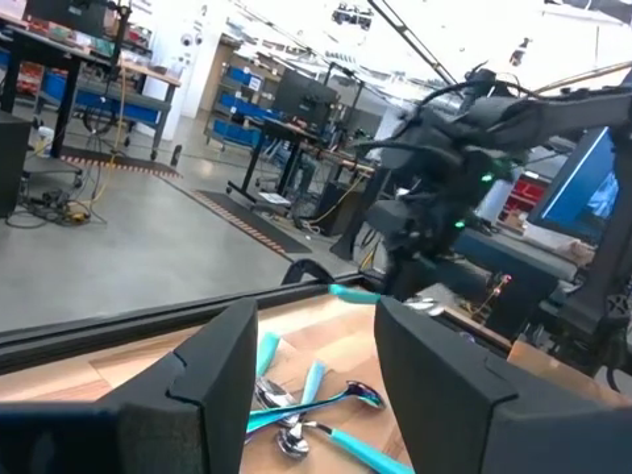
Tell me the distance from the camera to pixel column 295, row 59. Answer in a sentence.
By my estimate, pixel column 295, row 59 is 568 cm from the camera.
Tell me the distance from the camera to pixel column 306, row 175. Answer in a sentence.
By my estimate, pixel column 306, row 175 is 511 cm from the camera.
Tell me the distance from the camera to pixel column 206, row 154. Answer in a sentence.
By my estimate, pixel column 206, row 154 is 590 cm from the camera.
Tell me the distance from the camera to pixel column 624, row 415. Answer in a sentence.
By my estimate, pixel column 624, row 415 is 4 cm from the camera.
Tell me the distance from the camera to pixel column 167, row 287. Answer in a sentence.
By my estimate, pixel column 167, row 287 is 231 cm from the camera.
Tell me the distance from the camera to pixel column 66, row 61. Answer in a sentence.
By my estimate, pixel column 66, row 61 is 291 cm from the camera.
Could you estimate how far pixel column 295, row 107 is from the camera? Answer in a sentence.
Pixel column 295, row 107 sits 457 cm from the camera.
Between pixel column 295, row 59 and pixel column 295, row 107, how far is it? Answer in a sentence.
distance from pixel column 295, row 107 to pixel column 295, row 59 is roughly 147 cm
